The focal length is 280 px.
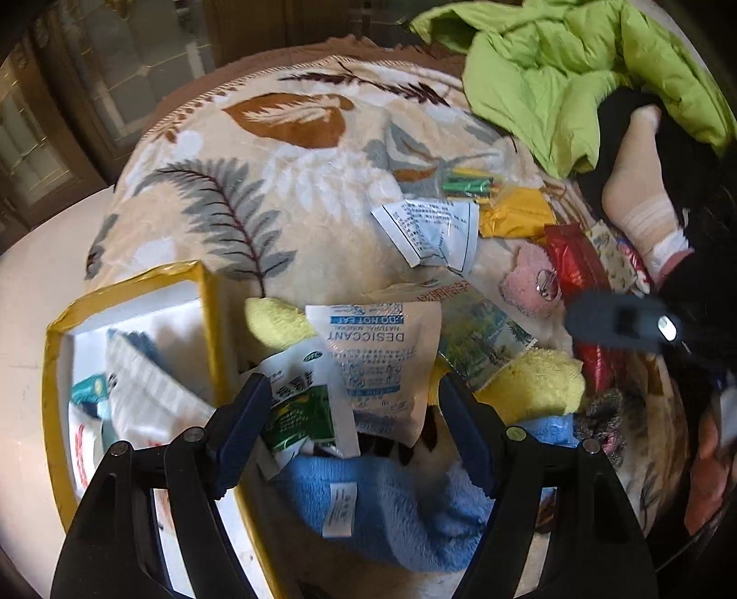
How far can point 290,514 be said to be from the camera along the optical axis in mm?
133

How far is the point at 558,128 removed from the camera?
0.231 meters

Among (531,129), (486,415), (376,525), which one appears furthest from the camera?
(531,129)

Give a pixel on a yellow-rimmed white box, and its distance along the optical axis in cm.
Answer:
(207, 323), 12.9 cm

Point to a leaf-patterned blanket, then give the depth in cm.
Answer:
[276, 194], 21.2 cm

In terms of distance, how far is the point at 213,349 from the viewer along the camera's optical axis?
0.125 meters

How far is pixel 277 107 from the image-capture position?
0.253 meters

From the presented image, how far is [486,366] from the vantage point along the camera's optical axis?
12.9 cm

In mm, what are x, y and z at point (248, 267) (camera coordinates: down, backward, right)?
(-24, -190, -75)

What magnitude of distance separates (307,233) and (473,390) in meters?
0.151

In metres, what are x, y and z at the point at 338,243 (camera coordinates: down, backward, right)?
(-0.040, -0.195, -0.011)

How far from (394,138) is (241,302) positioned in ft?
0.671

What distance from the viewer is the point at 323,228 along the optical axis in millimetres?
200

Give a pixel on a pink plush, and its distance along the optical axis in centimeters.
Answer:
(529, 281), 17.8 centimeters

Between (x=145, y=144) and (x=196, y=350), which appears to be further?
(x=145, y=144)

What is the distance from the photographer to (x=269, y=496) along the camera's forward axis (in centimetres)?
13.3

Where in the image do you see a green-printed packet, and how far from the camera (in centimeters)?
(304, 410), 13.9 centimeters

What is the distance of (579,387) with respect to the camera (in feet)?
0.410

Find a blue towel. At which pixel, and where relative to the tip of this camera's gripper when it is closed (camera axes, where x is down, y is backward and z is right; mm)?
(391,512), offset (64, 24, 17)

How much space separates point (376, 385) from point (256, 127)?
271 mm

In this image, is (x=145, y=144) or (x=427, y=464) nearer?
(x=427, y=464)

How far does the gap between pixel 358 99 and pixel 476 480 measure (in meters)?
0.343

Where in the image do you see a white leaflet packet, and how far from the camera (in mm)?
[428,231], 192 mm
